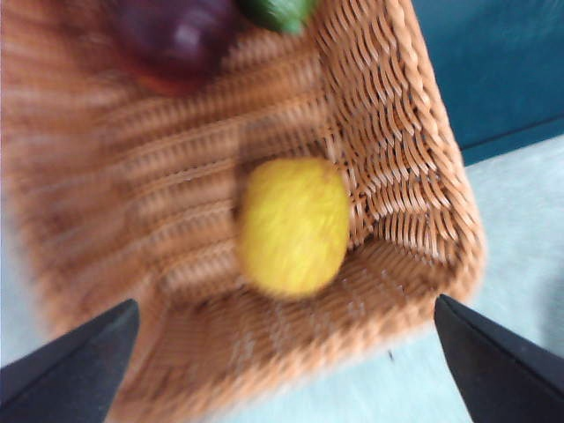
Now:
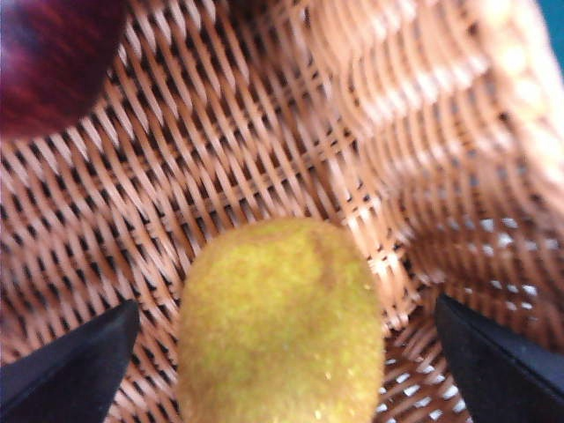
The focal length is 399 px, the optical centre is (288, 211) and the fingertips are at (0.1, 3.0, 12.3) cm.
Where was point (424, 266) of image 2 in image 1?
[377, 208]
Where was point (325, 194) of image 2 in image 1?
[322, 157]
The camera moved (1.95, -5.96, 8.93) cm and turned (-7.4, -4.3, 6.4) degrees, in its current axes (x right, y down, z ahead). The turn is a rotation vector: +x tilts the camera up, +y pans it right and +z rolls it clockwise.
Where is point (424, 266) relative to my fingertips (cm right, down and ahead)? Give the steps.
Same point in image 1: (377, 208)
Lens distortion: small
Without the rotation = (377, 208) rotated by (7.4, 4.3, -6.4) degrees = (406, 144)
Disparity in y = 144 - 266 = -122 px
Pixels from centre = 144 - 211 = -67 px
Depth = (focal length · move down - pixels from centre · move ahead) / disparity = (399 · (-5.96) - (-67) · 8.93) / (-122) = (-2378.04 - (-598.31)) / (-122) = -1779.73 / (-122) = 14.6 cm
Right of the camera = (x - centre x) · depth / focal length = (424 - 288) · 14.6 / 399 = 5.0 cm
Down from the camera = (y - centre y) · depth / focal length = (266 - 211) · 14.6 / 399 = 2.0 cm
From the fingertips = (right, down, depth) - fingertips = (5.0, 2.0, 14.6) - (0.1, 3.0, 12.3) = (4.9, -1.0, 2.3) cm
Would the fingertips close on that exact spot? no
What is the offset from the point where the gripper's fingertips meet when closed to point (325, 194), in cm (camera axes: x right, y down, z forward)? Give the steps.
Same point in image 1: (322, 157)
Lens distortion: small
Without the rotation = (322, 157) rotated by (7.4, 4.3, -6.4) degrees = (344, 97)
Disparity in y = 97 - 194 = -97 px
Pixels from centre = 97 - 211 = -114 px
Depth = (focal length · move down - pixels from centre · move ahead) / disparity = (399 · (-5.96) - (-114) · 8.93) / (-97) = (-2378.04 - (-1018.02)) / (-97) = -1360.02 / (-97) = 14.0 cm
Right of the camera = (x - centre x) · depth / focal length = (325 - 288) · 14.0 / 399 = 1.3 cm
Down from the camera = (y - centre y) · depth / focal length = (194 - 211) · 14.0 / 399 = -0.6 cm
From the fingertips = (right, down, depth) - fingertips = (1.3, -0.6, 14.0) - (0.1, 3.0, 12.3) = (1.2, -3.6, 1.7) cm
Would the fingertips close on that exact spot? no
